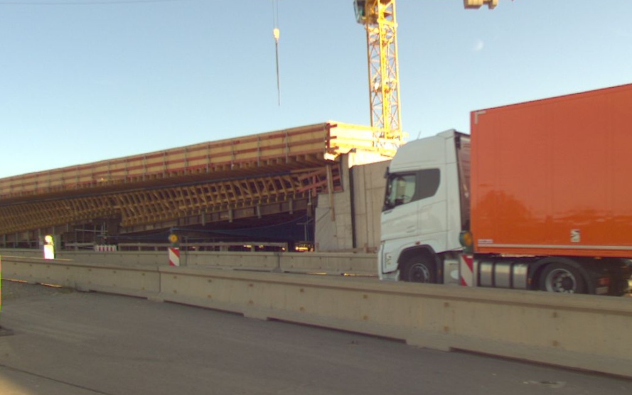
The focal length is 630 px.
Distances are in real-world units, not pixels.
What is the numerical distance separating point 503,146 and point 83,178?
32062 millimetres

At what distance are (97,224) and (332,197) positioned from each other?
19730 mm

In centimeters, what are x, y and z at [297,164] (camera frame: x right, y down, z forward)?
(-84, -143, 2846)

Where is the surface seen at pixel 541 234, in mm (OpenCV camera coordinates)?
(4536, 721, 12481)

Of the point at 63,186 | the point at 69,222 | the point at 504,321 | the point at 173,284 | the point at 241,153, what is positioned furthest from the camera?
the point at 69,222

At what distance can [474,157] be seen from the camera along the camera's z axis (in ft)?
45.2

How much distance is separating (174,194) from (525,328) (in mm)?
34114

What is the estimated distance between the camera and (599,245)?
38.2ft

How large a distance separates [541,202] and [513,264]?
1.35 metres

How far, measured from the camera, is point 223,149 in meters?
31.1

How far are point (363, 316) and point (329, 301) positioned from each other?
771 mm

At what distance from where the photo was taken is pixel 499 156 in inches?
523

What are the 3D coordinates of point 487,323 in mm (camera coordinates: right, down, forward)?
(2050, 1460, 7367)

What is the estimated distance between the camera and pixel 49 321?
11035 millimetres

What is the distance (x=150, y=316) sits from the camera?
38.2 feet

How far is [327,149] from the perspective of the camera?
87.6 feet

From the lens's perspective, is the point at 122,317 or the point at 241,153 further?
the point at 241,153

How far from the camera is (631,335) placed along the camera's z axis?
608cm

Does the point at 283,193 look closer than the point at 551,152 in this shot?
No

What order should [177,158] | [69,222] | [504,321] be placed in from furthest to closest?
[69,222] → [177,158] → [504,321]

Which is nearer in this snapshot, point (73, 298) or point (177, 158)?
point (73, 298)

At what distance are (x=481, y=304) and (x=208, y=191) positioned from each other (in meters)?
30.9

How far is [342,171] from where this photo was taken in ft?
95.9
